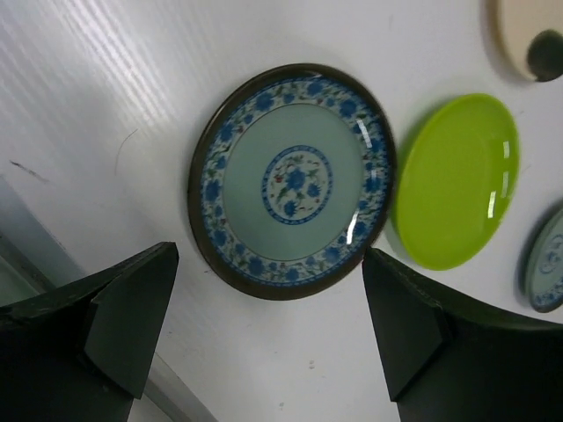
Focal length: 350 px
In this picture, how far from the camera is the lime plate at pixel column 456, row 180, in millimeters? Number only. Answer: 298
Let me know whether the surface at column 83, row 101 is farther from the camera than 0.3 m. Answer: no
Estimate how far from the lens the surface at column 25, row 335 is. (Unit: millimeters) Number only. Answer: 63
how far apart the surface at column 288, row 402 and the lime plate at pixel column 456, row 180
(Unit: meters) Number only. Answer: 0.236
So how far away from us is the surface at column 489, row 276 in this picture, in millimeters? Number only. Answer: 374
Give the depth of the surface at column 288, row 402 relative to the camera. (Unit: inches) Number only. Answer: 11.3
